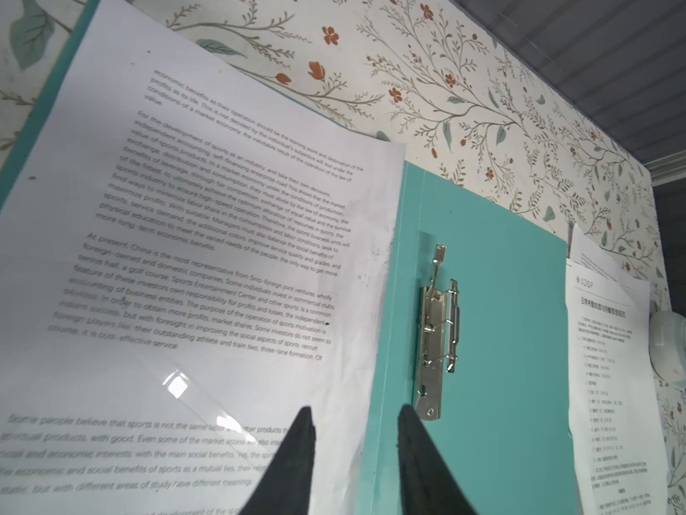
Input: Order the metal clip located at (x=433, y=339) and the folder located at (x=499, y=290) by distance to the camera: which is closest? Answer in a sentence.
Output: That would be the metal clip.
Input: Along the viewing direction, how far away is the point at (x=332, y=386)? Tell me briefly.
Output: Close to 196 mm.
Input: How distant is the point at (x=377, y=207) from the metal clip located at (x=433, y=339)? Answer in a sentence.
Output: I get 112 mm.
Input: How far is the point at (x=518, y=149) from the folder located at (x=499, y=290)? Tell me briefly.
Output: approx 184 mm
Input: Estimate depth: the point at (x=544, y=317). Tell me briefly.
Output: 321 mm from the camera.
